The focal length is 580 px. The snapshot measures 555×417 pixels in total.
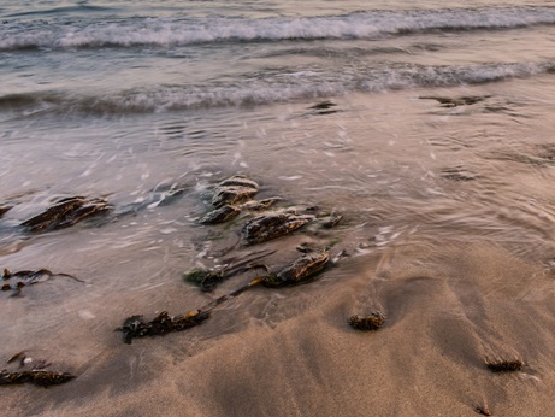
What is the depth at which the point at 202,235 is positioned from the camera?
525 cm

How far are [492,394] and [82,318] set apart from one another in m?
2.63

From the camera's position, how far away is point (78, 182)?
22.4ft

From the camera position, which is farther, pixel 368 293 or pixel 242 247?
pixel 242 247

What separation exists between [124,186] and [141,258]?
172cm

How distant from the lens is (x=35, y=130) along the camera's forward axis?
348 inches

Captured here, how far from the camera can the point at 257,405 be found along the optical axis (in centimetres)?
329

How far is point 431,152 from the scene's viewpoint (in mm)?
6503

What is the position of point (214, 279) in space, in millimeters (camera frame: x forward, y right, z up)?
(4541, -373, -456)

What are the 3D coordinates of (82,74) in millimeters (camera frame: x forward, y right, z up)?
(12259, -3521, 2659)

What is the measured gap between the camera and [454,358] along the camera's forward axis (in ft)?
10.8

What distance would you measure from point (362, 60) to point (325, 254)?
850 cm

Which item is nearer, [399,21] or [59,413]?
[59,413]

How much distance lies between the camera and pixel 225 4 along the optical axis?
24.9m

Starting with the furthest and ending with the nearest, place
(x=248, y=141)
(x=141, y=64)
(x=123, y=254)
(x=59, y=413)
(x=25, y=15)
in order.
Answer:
(x=25, y=15), (x=141, y=64), (x=248, y=141), (x=123, y=254), (x=59, y=413)

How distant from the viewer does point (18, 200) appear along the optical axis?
6517mm

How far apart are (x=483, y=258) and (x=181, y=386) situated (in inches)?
84.2

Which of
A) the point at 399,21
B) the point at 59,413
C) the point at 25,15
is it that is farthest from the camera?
the point at 25,15

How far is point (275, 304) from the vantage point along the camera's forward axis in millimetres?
4128

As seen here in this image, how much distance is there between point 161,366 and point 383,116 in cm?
527

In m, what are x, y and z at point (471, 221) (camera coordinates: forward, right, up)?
(4.81, 1.64, -0.12)

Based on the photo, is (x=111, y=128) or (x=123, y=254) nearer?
(x=123, y=254)

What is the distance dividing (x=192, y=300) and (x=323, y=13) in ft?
59.0
